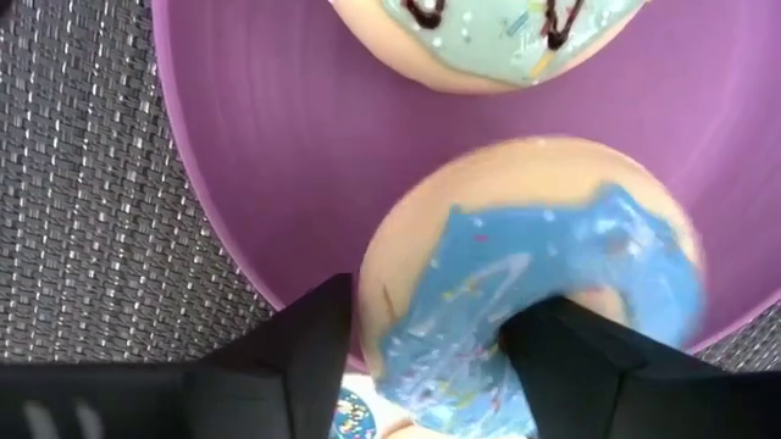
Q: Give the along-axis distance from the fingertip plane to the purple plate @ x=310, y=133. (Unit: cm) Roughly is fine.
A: Around 1 centimeter to go.
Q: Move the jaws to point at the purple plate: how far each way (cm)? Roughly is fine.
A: Adjust 3 centimeters to the left and 4 centimeters up.
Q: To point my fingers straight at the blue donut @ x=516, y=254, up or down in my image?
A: I'd say up.
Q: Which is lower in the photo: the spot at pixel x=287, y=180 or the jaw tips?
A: In the photo, the jaw tips appear lower than the spot at pixel x=287, y=180.
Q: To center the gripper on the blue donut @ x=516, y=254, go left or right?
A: The blue donut @ x=516, y=254? right.
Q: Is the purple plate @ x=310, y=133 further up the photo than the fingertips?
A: Yes.
